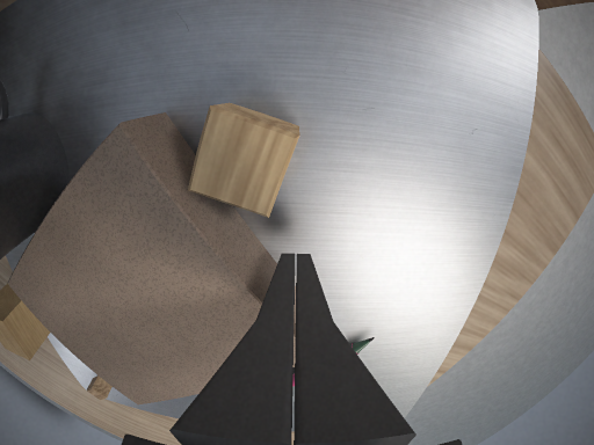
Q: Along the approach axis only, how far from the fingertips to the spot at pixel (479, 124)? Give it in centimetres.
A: Around 1.9 centimetres.
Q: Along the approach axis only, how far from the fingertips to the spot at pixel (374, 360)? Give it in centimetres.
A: Around 1.8 centimetres.
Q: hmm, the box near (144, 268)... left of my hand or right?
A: Left.
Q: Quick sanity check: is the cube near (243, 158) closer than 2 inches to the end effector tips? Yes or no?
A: No.
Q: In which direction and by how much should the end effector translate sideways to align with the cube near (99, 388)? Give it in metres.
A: 0.222 metres left.
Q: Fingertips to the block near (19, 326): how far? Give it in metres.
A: Around 0.262 metres.
